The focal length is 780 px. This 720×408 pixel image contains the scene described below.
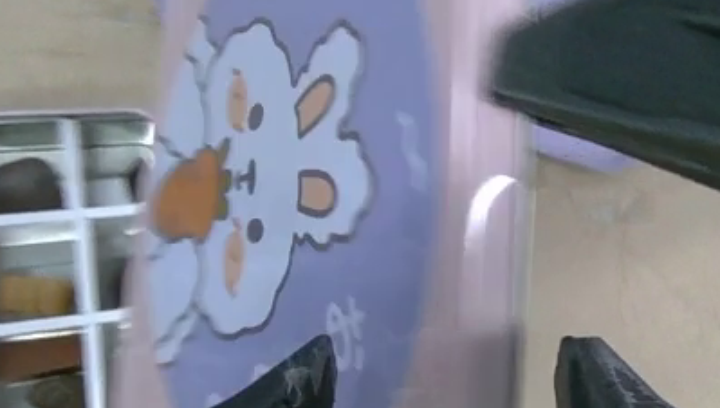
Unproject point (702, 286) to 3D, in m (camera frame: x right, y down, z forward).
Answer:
(0.223, 0.053, 0.474)

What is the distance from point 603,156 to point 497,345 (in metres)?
0.38

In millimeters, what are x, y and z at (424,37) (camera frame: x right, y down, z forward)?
(13, -32, 149)

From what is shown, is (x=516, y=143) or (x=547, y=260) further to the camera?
(x=547, y=260)

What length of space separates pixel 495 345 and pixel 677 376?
37.5 cm

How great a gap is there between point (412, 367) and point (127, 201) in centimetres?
26.4

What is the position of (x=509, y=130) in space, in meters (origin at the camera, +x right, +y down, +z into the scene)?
(0.027, -0.013, 0.137)

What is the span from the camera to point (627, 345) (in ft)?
1.48

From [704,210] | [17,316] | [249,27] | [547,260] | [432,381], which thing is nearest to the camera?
[432,381]

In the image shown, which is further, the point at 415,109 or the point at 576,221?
the point at 576,221

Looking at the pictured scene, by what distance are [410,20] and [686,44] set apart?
53 millimetres

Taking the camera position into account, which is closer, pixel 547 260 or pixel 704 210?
pixel 547 260

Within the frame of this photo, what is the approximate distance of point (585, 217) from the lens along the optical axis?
0.47 meters

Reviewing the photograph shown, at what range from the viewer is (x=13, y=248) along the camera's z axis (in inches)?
14.37

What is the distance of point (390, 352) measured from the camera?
14.7 cm

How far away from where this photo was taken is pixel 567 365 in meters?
0.14

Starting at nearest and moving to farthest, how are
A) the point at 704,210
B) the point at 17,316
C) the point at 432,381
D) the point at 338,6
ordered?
the point at 432,381 → the point at 338,6 → the point at 17,316 → the point at 704,210

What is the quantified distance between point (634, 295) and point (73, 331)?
309mm

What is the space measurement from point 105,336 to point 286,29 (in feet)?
0.65

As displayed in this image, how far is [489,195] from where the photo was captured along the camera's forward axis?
0.441ft

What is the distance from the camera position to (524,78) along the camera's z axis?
0.431 ft

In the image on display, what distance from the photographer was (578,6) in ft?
0.43

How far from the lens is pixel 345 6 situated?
176 millimetres
